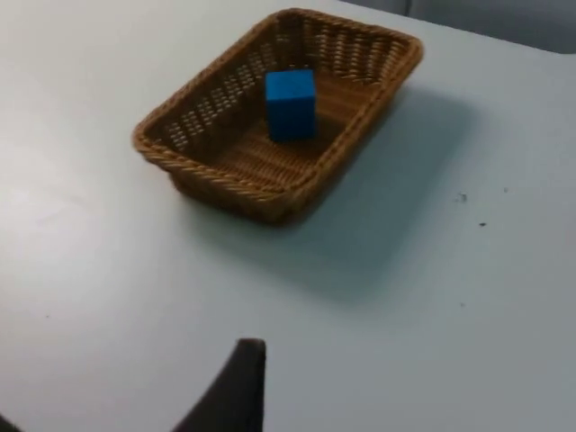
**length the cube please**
7.2 cm.

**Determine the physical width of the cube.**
5.0 cm.

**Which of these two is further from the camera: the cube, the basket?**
The cube.

